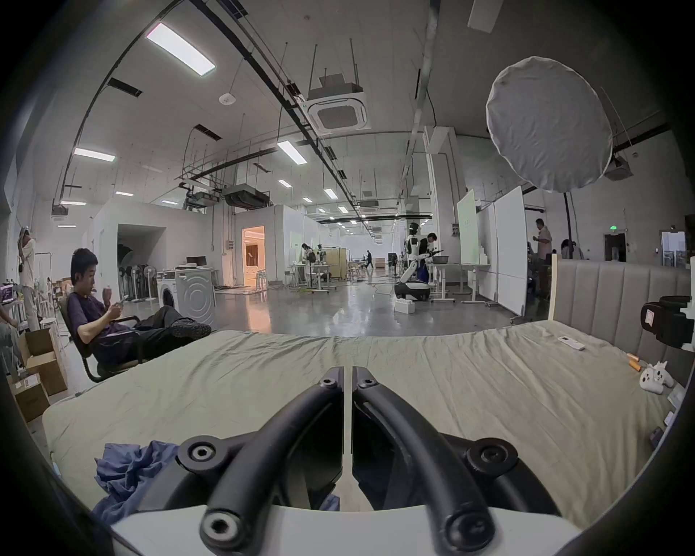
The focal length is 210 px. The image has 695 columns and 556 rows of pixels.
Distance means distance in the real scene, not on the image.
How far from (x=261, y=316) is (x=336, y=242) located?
192.85 inches

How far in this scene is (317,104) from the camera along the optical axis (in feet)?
7.846

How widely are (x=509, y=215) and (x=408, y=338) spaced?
2.802m

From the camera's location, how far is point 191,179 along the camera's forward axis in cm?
455.0

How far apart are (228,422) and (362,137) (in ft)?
24.101

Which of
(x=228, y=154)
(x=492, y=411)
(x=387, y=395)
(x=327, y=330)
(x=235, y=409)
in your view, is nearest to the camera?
(x=387, y=395)

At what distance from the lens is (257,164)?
6265mm

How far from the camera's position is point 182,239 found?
17.791 ft

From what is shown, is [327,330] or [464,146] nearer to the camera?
[327,330]

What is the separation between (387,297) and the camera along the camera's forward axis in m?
4.543

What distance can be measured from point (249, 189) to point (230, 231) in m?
1.895

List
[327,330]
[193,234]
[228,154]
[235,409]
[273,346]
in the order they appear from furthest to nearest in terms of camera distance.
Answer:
[193,234], [228,154], [327,330], [273,346], [235,409]

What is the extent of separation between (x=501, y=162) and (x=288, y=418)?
871.4 cm

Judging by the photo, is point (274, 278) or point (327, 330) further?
point (274, 278)

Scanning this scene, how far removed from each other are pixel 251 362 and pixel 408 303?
108.59 inches

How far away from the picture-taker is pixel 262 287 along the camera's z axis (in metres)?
6.326

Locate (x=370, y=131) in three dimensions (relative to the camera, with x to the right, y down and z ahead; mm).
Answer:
(726, -4662, 5432)

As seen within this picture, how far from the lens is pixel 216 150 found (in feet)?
16.513

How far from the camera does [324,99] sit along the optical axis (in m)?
2.277

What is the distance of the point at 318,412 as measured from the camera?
0.071 metres

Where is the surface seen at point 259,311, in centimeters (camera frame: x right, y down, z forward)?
(-174.3, 64.4, 381.8)

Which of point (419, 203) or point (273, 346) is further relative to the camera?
point (419, 203)

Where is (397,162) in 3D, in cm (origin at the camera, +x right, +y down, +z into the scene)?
(179.2, -422.0, 659.9)
